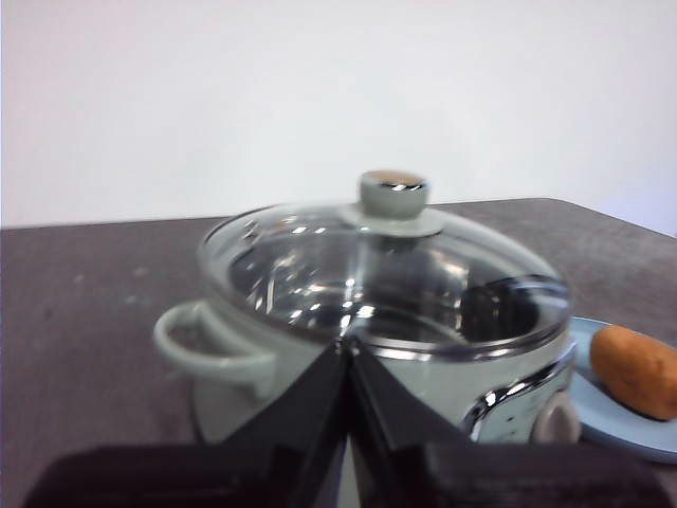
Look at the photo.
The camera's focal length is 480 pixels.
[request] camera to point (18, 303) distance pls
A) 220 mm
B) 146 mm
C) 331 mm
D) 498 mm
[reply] D
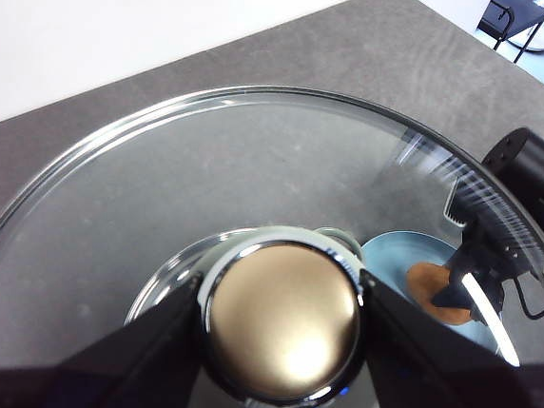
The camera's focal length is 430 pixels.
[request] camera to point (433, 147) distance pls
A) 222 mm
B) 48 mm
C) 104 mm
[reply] A
